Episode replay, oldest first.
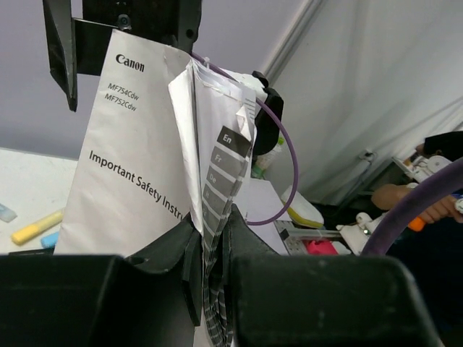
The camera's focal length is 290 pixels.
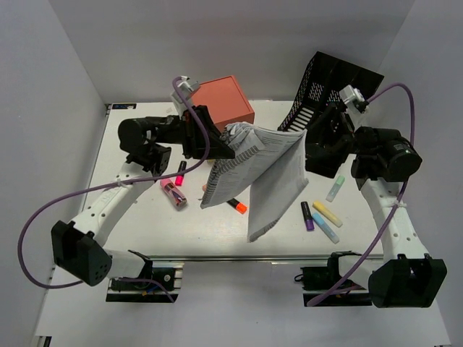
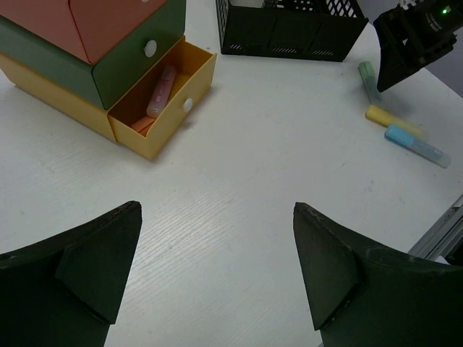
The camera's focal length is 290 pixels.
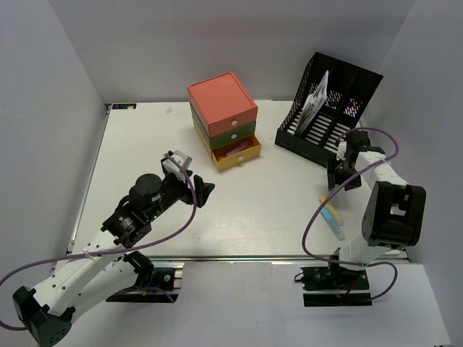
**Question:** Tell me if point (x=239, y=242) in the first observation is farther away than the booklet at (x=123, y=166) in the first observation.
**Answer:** No.

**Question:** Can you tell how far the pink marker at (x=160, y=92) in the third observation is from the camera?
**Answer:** Approx. 43.4 cm.

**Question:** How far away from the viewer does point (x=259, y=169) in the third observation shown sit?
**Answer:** Approx. 43.6 cm.

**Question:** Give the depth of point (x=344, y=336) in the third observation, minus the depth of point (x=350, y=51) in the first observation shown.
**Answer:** -84.5 cm.

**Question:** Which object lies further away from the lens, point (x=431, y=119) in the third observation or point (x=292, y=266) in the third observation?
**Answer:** Point (x=431, y=119) in the third observation.

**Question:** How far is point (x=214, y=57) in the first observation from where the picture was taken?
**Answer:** Approx. 70.5 cm.

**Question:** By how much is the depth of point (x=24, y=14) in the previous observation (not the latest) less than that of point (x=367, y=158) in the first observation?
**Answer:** 216.0 cm.

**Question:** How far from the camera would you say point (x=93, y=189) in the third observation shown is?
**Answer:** Approx. 38.4 cm.

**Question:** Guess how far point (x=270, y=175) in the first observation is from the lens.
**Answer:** Approx. 136.2 cm.

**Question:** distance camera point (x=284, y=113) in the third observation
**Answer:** Approx. 49.3 cm.

